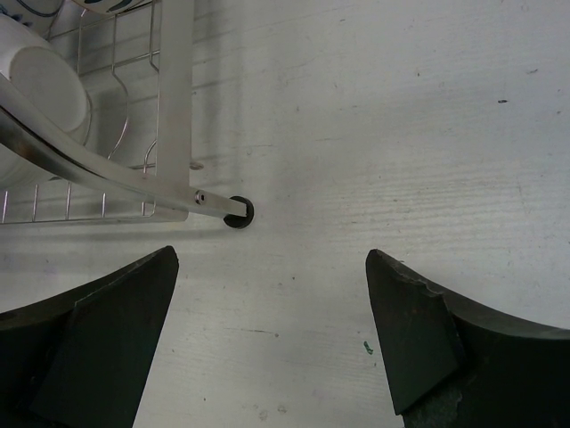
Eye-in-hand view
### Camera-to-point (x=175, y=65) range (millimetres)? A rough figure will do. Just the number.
212

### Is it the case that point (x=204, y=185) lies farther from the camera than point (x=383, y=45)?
yep

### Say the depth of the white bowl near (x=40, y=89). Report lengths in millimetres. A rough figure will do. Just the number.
213

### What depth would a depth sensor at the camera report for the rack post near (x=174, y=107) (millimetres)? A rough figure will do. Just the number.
206

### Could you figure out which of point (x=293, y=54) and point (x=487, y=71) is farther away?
point (x=293, y=54)

